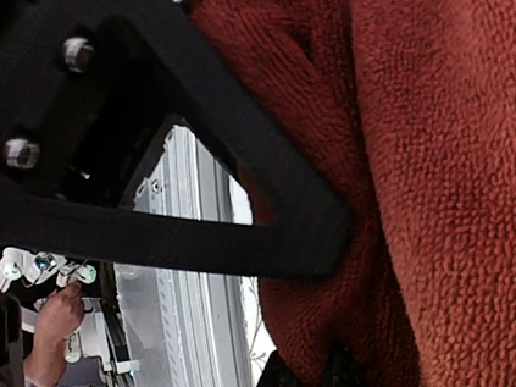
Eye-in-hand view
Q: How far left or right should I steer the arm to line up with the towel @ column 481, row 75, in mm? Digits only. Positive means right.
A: 24
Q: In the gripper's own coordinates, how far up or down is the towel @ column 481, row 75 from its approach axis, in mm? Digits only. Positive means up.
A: 73
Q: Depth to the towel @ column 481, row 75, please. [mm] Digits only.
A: 56
